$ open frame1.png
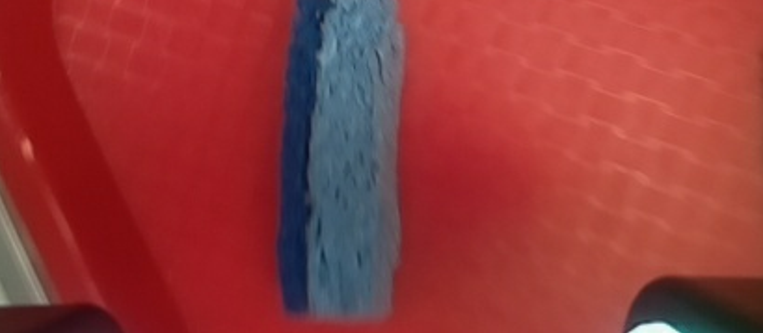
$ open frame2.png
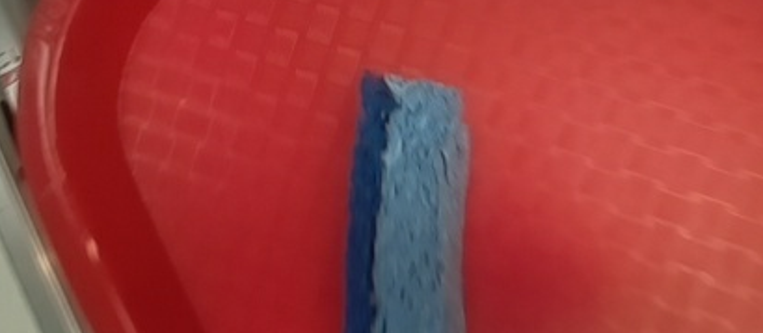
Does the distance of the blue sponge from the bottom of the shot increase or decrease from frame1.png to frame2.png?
decrease

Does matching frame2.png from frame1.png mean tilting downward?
no

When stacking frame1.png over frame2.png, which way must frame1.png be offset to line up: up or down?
down

